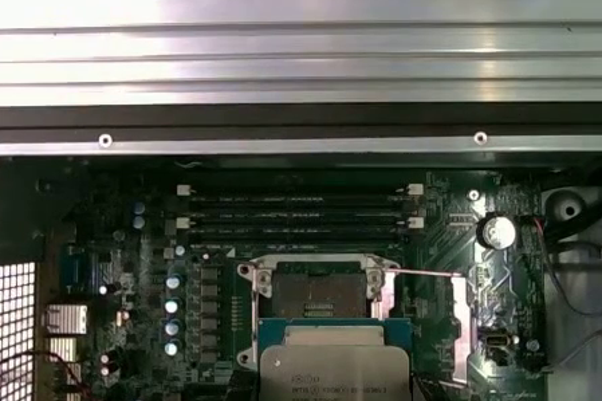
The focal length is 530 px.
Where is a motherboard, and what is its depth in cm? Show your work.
Location: (183, 258)
Edges: (49, 305), (543, 310)
Apparent span = √((543 - 49)² + (310 - 305)²) = 494 px
True span ≈ 30.3 cm
Distance = focal length · true span / apparent span = 530 · 30.3 / 494 = 32.5 cm
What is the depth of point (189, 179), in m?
0.343
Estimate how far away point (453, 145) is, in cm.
19.3
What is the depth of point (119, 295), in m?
0.339
